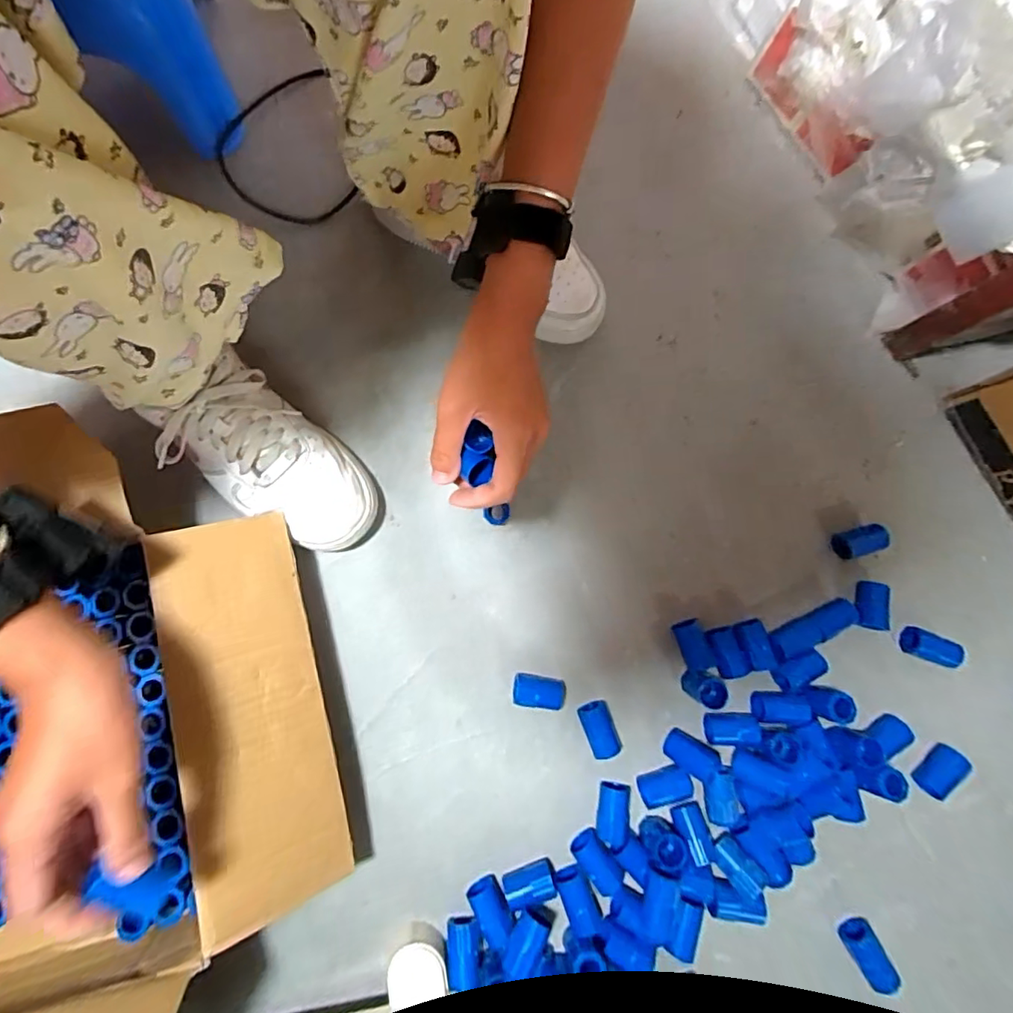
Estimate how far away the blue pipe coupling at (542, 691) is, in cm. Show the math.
Endpoints: (512, 688), (566, 696)
Real size: about 4.5 cm
Apparent size = sqrt((566 - 512)^2 + (696 - 688)^2) = 55 px
Focal length: about 560 px
Depth = focal length * real size / apparent size = 560 * 4.5 / 55 = 45.8 cm
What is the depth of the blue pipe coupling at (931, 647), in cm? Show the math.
Endpoints: (898, 635), (965, 659)
Real size: about 6.0 cm
Apparent size = sqrt((965 - 898)^2 + (659 - 635)^2) = 71 px
Depth = focal length * real size / apparent size = 560 * 6.0 / 71 = 47.3 cm
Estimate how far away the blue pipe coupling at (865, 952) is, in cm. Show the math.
Endpoints: (846, 919), (894, 995)
Real size: about 6.8 cm
Apparent size = sqrt((894 - 846)^2 + (995 - 919)^2) = 90 px
Depth = focal length * real size / apparent size = 560 * 6.8 / 90 = 42.3 cm
